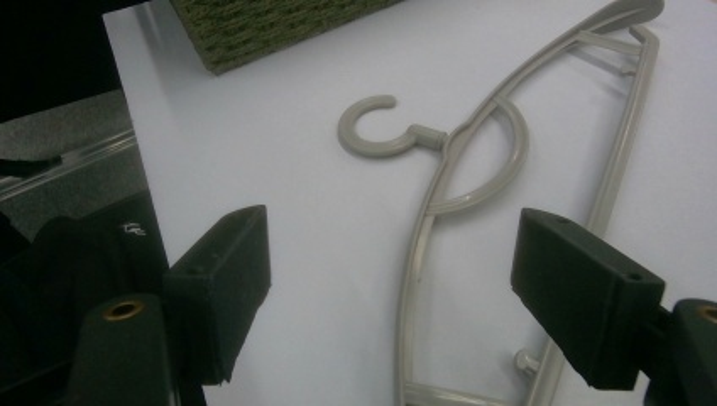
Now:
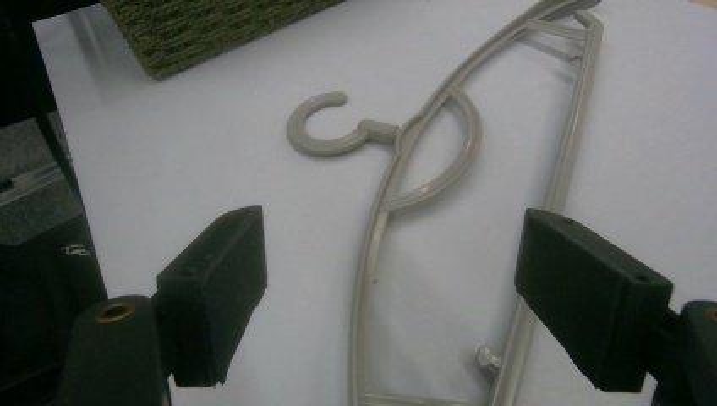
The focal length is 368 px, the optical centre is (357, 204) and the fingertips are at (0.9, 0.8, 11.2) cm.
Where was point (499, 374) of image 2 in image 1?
[536, 377]
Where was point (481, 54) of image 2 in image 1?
[531, 65]
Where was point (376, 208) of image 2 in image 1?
[422, 212]
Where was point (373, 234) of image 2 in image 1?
[418, 235]
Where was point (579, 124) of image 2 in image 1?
[628, 141]
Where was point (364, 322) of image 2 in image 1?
[409, 318]
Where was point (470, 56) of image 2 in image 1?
[521, 67]
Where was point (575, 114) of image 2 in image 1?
[624, 131]
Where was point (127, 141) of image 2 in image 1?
[188, 131]
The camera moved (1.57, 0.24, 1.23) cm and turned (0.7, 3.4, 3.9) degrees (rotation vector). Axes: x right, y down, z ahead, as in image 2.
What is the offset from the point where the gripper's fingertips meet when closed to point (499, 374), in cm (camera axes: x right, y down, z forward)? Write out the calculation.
Match in image 1: (536, 377)
Lens distortion: small
Corrected for the turn = (536, 377) rotated by (-0.7, -3.4, -3.9) degrees = (522, 366)
Parallax in x = 522 - 499 = 23 px
Pixels from centre = 522 - 357 = 165 px
Depth = (focal length × move right - pixels from centre × move ahead) / parallax = (368 × 1.57 - 165 × 1.23) / 23 = (577.76 - 202.95) / 23 = 374.81 / 23 = 16.3 cm
Right of the camera = (x - centre x) × depth / focal length = (499 - 357) × 16.3 / 368 = 6.3 cm
Down from the camera = (y - centre y) × depth / focal length = (374 - 204) × 16.3 / 368 = 7.5 cm
Offset = (right, down, depth) - fingertips = (6.3, 7.5, 16.3) - (0.9, 0.8, 11.2) = (5.4, 6.7, 5.1) cm
Would the fingertips close on that exact spot? no
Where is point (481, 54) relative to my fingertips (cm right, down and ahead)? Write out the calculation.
Match in image 1: (531, 65)
Lens distortion: small
Corrected for the turn = (531, 65) rotated by (-0.7, -3.4, -3.9) degrees = (495, 63)
Parallax in x = 495 - 481 = 14 px
Pixels from centre = 495 - 357 = 138 px
Depth = (focal length × move right - pixels from centre × move ahead) / parallax = (368 × 1.57 - 138 × 1.23) / 14 = (577.76 - 169.74) / 14 = 408.02 / 14 = 29.1 cm
Right of the camera = (x - centre x) × depth / focal length = (481 - 357) × 29.1 / 368 = 9.8 cm
Down from the camera = (y - centre y) × depth / focal length = (54 - 204) × 29.1 / 368 = -11.9 cm
Offset = (right, down, depth) - fingertips = (9.8, -11.9, 29.1) - (0.9, 0.8, 11.2) = (8.9, -12.7, 17.9) cm
Would the fingertips close on that exact spot? no
